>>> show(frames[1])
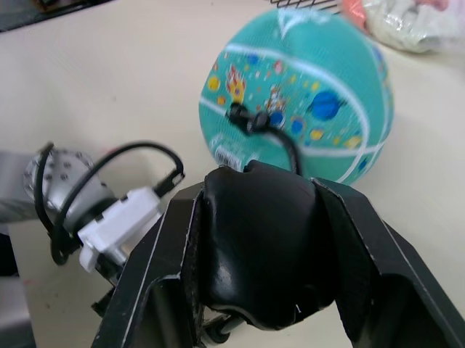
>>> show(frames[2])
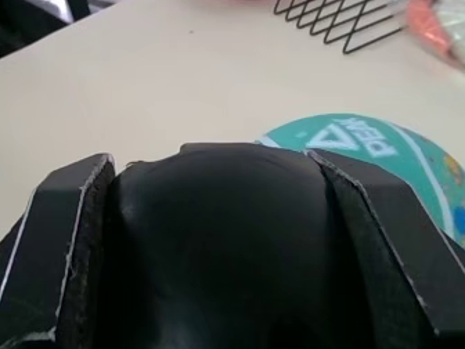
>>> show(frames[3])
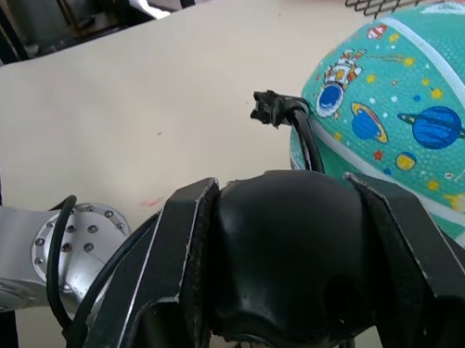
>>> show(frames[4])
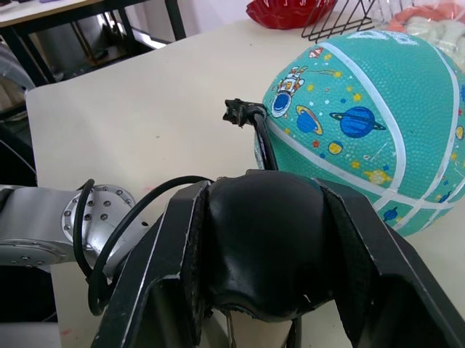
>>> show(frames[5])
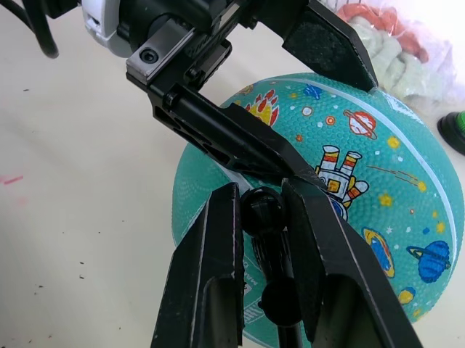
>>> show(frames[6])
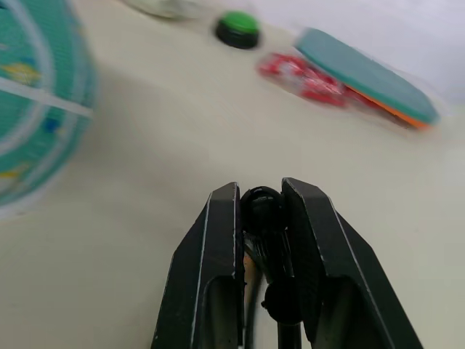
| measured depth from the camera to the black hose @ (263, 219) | 90 millimeters. |
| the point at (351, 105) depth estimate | 464 millimeters. |
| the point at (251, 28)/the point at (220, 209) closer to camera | The point at (220, 209). |
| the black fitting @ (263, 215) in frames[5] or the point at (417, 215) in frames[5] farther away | The point at (417, 215) in frames[5]. |
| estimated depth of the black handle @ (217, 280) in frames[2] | 72 millimeters. |
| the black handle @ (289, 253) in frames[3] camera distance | 68 millimeters. |
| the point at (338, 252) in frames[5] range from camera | 63 millimeters. |
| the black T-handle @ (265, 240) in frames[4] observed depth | 68 millimeters. |
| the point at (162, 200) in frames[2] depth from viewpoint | 79 millimeters. |
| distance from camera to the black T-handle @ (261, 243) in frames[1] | 72 millimeters. |
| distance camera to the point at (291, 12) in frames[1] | 238 millimeters. |
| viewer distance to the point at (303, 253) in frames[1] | 72 millimeters. |
